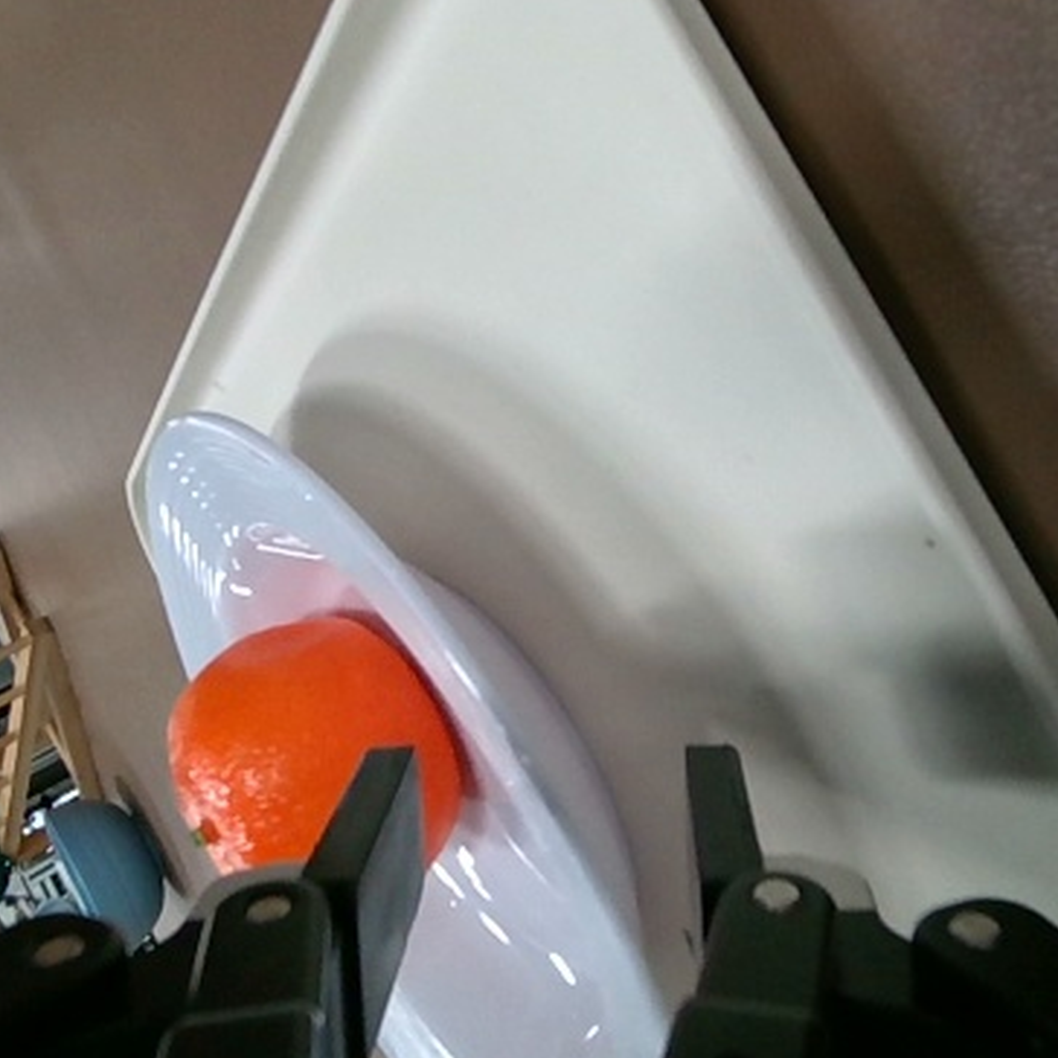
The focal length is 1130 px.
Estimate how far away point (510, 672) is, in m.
0.239
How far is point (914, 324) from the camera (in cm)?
13.8
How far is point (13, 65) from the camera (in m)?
0.396
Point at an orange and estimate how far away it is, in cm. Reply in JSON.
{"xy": [277, 722], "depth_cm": 25.8}
